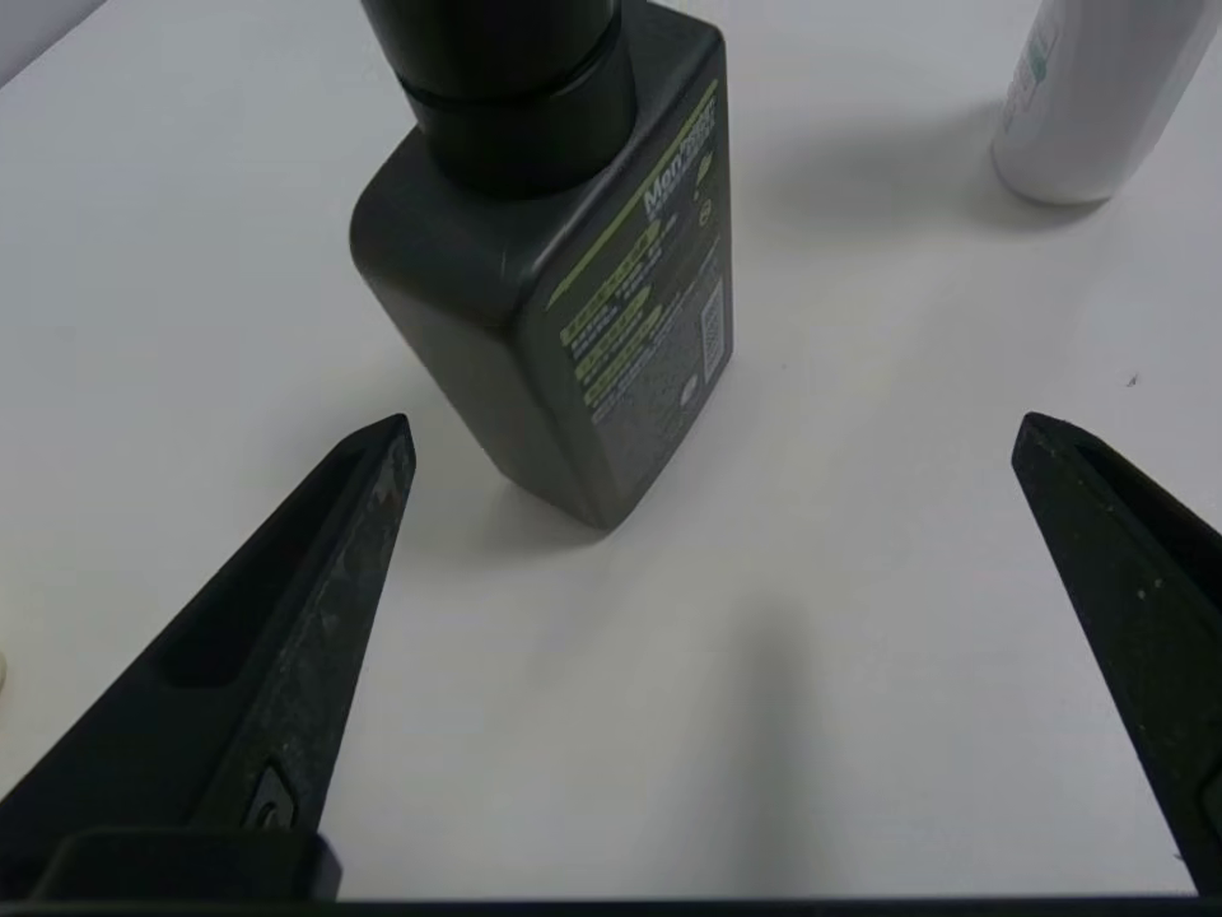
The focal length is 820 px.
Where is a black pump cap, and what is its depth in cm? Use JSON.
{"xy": [513, 65], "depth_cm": 10.1}
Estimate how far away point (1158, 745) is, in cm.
9.0
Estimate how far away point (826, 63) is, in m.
0.267
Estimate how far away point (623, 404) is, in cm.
16.4
